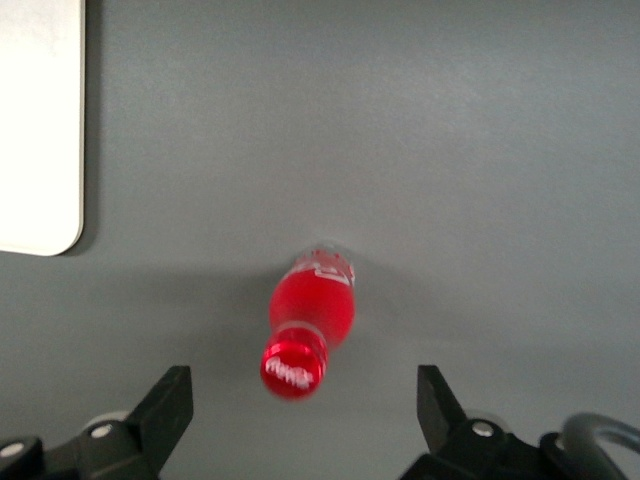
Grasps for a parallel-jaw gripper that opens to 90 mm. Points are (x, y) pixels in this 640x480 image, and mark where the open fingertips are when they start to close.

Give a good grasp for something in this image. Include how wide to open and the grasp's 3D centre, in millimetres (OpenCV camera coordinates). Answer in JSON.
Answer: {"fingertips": [[238, 348], [357, 317]], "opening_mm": 56, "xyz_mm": [-12, 41, 172]}

